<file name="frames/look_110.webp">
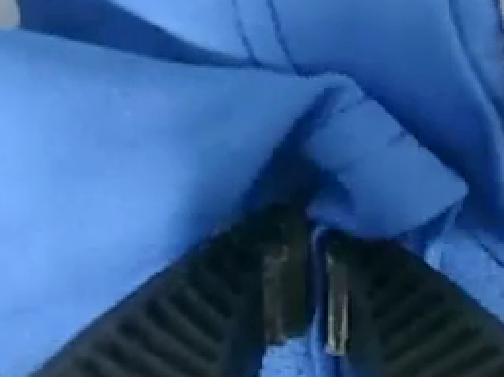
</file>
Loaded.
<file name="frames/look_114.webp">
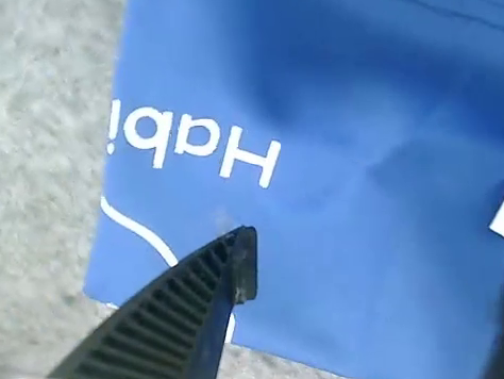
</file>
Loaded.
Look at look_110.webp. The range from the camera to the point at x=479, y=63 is 110 millimetres.
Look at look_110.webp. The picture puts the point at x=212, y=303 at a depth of 111 millimetres.
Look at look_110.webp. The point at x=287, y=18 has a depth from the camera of 112 millimetres.
